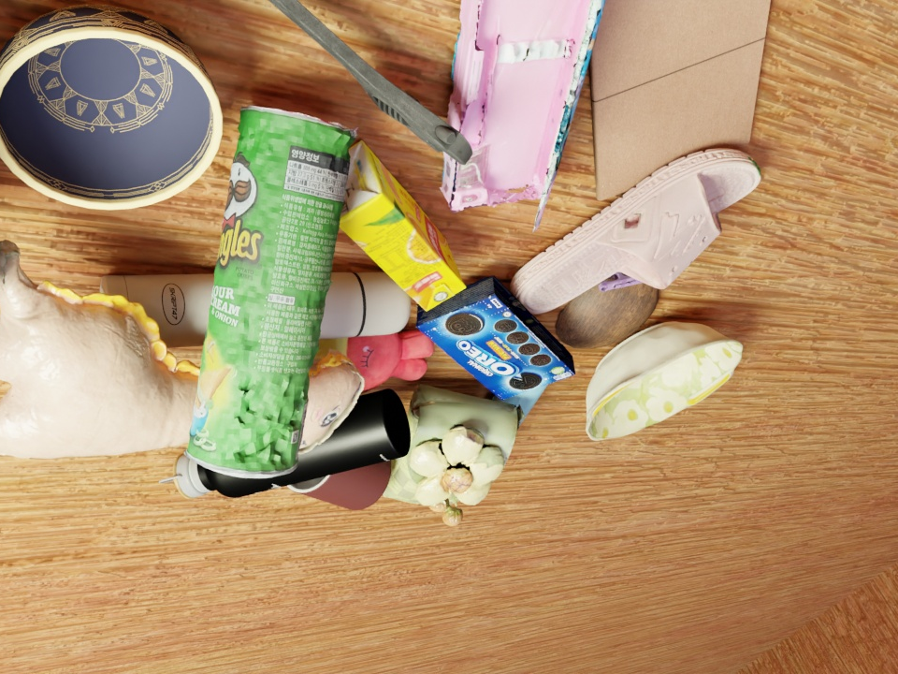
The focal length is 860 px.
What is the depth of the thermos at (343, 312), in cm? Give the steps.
Opposite edges: (106, 293), (400, 287)
Real span across the line of sight: about 22.1 cm
Span in the image = sqrt((400 - 106)^2 + (293 - 287)^2) = 294 px
Distance = focal length * real span / span in the image = 860 * 22.1 / 294 = 64.6 cm
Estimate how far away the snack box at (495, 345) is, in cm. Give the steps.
Opposite edges: (449, 298), (541, 390)
Real span across the line of sight: about 11.9 cm
Span in the image = sqrt((541 - 449)^2 + (390 - 298)^2) = 130 px
Distance = focal length * real span / span in the image = 860 * 11.9 / 130 = 78.7 cm
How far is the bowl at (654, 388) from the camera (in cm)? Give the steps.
Opposite edges: (586, 421), (741, 343)
Real span across the line of sight: about 18.7 cm
Span in the image = sqrt((741 - 586)^2 + (421 - 343)^2) = 174 px
Distance = focal length * real span / span in the image = 860 * 18.7 / 174 = 92.4 cm
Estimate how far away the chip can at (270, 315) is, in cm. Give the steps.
Opposite edges: (300, 113), (239, 476)
Real span across the line of sight: about 23.1 cm
Span in the image = sqrt((300 - 239)^2 + (476 - 113)^2) = 368 px
Distance = focal length * real span / span in the image = 860 * 23.1 / 368 = 54.0 cm
